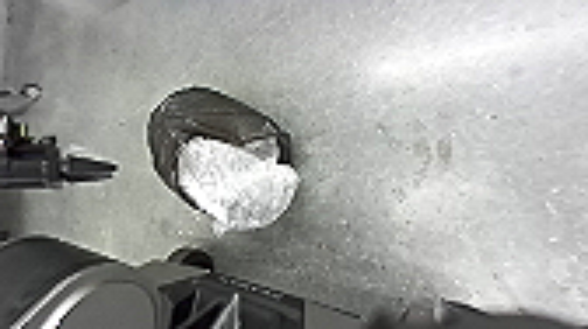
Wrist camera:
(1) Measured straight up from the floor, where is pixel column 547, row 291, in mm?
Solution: It's 0 mm up.
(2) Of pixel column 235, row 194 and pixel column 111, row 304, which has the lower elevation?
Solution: It's pixel column 235, row 194.
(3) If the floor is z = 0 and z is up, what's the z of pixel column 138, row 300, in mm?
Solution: It's 432 mm up.
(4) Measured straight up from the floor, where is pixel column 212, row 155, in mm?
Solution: Its height is 225 mm.
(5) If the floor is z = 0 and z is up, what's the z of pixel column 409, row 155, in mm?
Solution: Its height is 0 mm.
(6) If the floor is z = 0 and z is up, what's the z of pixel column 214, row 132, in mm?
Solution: It's 210 mm up.
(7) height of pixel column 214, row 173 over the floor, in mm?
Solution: Its height is 216 mm.
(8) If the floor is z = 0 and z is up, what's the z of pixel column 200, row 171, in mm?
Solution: Its height is 229 mm.
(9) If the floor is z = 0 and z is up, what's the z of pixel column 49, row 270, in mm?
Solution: It's 496 mm up.
